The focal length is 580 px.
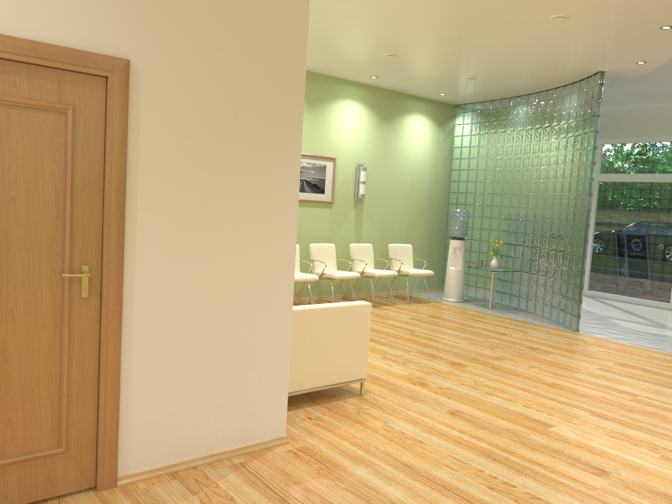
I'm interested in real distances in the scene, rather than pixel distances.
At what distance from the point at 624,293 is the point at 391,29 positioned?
7.26 m

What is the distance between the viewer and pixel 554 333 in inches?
295

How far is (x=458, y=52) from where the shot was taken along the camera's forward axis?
6860mm

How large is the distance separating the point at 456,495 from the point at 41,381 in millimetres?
2150

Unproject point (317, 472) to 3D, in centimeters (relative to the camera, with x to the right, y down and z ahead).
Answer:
(-10, 123, 325)

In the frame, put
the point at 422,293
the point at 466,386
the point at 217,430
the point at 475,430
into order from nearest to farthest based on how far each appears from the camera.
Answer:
the point at 217,430
the point at 475,430
the point at 466,386
the point at 422,293

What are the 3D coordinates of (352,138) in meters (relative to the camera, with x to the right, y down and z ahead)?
(0.25, -1.75, 8.97)

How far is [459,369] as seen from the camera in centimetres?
550

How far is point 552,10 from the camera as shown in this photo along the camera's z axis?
526 centimetres

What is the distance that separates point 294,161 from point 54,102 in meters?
1.32

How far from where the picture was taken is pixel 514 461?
3554 millimetres

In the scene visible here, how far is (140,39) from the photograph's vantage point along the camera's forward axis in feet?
9.22

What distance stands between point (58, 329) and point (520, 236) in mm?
7690

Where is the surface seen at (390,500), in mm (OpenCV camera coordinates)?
(278, 1275, 2987)

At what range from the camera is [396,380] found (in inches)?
199

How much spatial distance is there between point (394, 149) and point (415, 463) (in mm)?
6804

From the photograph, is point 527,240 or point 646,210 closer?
point 527,240

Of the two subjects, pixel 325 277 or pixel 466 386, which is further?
pixel 325 277

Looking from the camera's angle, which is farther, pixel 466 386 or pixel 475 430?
pixel 466 386

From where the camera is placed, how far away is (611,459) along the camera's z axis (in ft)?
12.0

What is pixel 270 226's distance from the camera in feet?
11.1

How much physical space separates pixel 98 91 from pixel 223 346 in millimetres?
1472

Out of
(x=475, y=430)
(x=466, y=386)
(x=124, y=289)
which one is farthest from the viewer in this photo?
(x=466, y=386)
